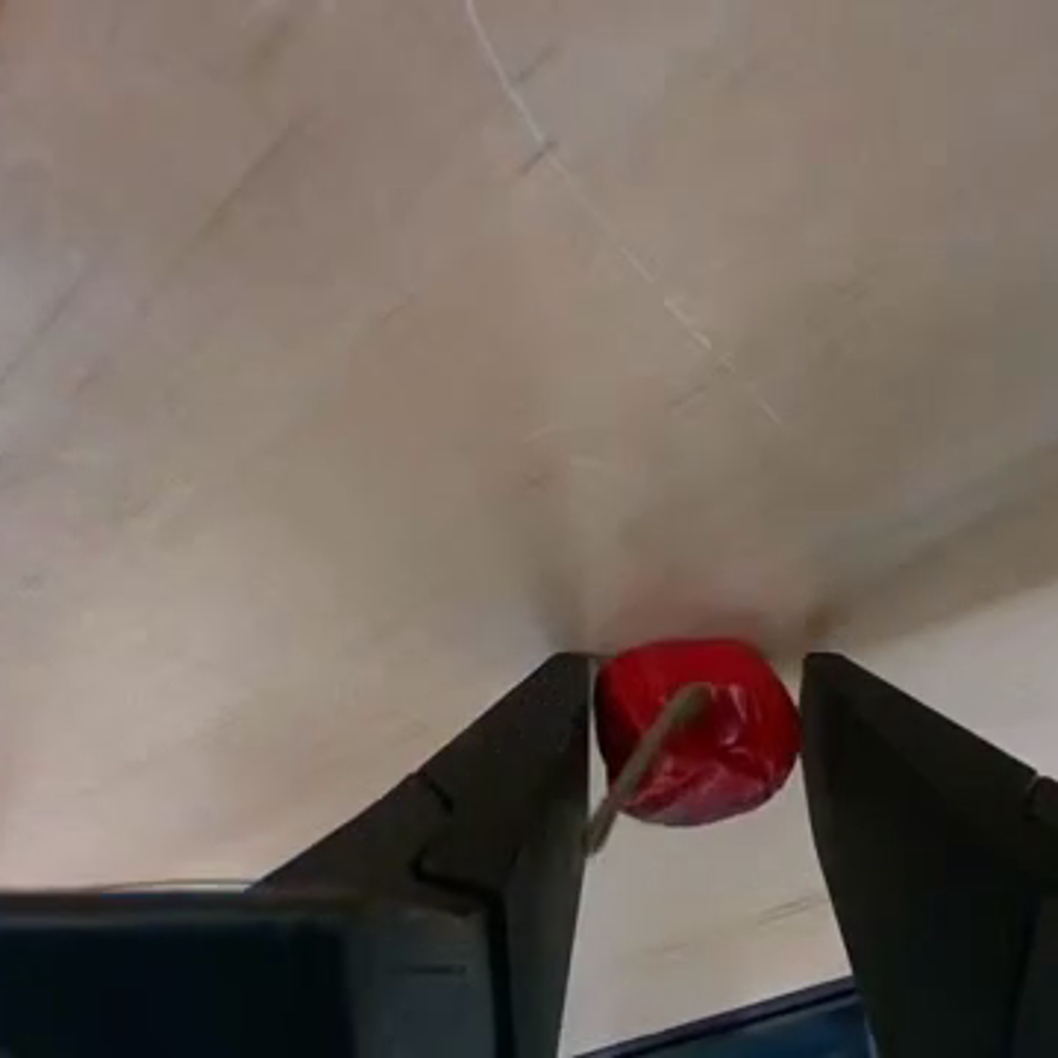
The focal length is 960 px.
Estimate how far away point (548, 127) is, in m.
0.06
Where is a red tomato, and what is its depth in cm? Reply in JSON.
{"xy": [718, 774], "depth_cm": 10.2}
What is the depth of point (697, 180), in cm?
6.7
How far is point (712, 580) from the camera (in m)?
0.10
